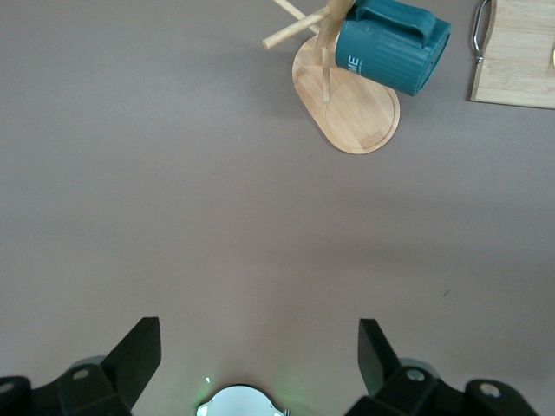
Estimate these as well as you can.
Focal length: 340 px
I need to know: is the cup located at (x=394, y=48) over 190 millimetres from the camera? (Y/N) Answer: Y
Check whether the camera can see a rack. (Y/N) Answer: Y
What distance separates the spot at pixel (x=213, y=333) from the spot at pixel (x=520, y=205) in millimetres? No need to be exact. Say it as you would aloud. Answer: six hundred forty-one millimetres
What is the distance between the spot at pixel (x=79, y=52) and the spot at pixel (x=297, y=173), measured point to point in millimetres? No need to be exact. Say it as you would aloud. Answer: four hundred thirty-eight millimetres
